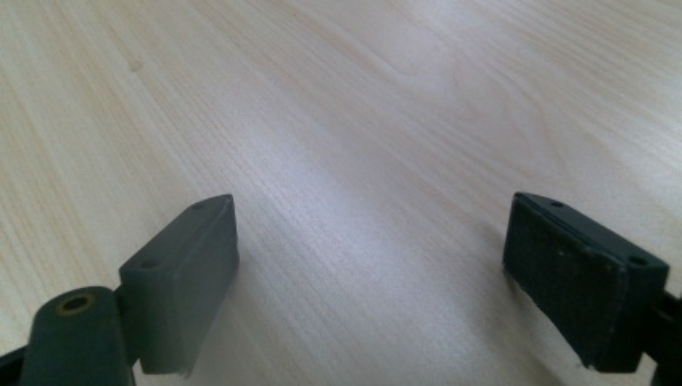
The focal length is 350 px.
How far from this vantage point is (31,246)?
0.346ft

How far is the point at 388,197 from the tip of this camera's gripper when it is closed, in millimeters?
8

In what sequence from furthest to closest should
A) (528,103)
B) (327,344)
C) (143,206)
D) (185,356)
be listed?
(528,103), (143,206), (327,344), (185,356)

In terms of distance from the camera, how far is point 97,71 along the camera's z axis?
143mm

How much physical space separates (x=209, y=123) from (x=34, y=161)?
0.201ft

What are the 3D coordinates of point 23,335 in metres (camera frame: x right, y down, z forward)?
(-0.082, 0.037, 0.090)

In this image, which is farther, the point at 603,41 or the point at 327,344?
the point at 603,41

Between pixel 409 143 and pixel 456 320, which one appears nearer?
pixel 456 320

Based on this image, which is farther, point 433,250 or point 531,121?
point 531,121

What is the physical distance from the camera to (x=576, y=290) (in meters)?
0.067

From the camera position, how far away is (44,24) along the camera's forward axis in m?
0.159

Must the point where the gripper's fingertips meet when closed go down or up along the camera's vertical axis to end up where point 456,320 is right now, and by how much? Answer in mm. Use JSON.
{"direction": "down", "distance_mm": 28}

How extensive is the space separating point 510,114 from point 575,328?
0.084m

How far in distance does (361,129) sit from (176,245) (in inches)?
3.08

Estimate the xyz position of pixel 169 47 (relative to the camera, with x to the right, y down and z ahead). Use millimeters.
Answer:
(-73, -62, 149)

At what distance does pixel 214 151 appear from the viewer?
12.2 centimetres

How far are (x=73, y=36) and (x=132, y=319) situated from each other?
15.5 cm

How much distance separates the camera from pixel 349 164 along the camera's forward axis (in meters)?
0.119

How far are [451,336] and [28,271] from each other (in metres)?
0.122

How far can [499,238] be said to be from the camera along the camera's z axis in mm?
105

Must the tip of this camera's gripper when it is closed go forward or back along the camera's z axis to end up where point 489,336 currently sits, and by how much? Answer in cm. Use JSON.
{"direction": "back", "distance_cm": 2.1}

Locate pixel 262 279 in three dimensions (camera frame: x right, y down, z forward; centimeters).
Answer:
(-2.2, 2.5, 9.9)

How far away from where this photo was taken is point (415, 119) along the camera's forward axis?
128 millimetres

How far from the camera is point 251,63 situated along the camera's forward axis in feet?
0.471

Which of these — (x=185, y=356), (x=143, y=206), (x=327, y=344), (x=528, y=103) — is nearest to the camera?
(x=185, y=356)

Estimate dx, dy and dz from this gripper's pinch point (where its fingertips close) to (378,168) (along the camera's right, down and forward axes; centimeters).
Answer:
(0.4, -1.5, 0.5)

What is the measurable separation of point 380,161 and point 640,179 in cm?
8.7
